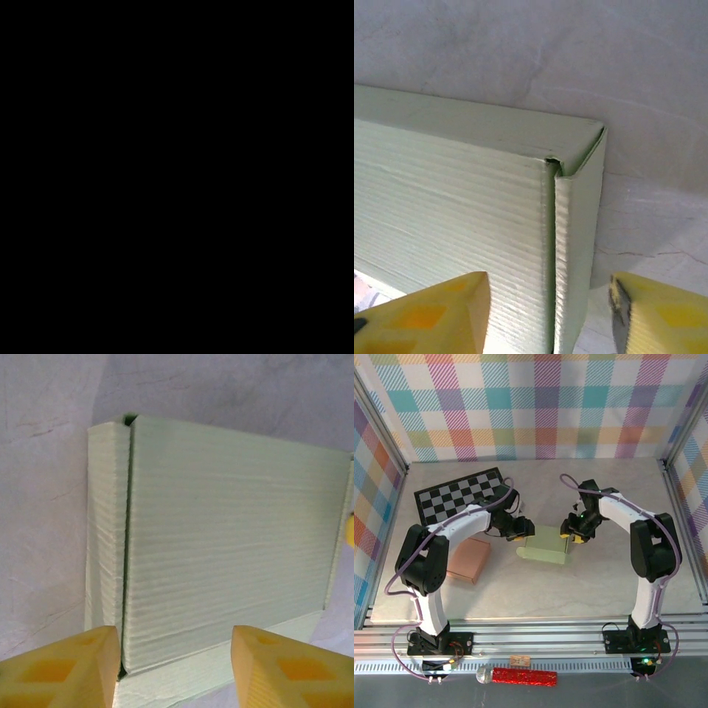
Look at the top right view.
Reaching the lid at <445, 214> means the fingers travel 0.038 meters to the left, 0.014 meters up and 0.020 meters forward.
